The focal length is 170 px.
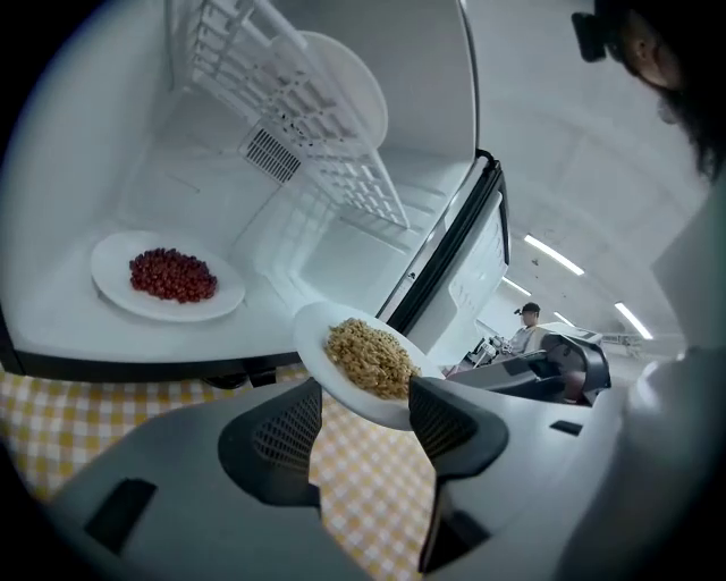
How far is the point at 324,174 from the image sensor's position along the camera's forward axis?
24.9cm

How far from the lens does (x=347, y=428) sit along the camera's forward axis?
17.6 centimetres

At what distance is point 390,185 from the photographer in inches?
7.31

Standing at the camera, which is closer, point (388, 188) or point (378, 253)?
point (388, 188)

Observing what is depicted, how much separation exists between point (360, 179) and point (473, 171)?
226 millimetres

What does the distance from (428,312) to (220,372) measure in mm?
296

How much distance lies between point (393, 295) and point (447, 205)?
0.604ft

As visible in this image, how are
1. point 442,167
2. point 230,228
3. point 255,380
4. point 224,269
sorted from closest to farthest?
point 255,380, point 224,269, point 230,228, point 442,167

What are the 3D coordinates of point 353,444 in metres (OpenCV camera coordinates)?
(-0.013, 0.174, 0.158)

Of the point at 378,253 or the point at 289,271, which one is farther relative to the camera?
the point at 289,271

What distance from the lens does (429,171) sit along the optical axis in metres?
0.275

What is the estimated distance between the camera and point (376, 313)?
29.1cm

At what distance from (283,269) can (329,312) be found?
0.825 feet

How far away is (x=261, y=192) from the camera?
8.83 inches

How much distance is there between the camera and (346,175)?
0.217 metres

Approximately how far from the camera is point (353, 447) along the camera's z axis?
15.3 centimetres

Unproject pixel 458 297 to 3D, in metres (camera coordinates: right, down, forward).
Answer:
(0.222, 0.013, 0.376)

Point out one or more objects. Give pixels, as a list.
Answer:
- white wire shelf (305, 112)
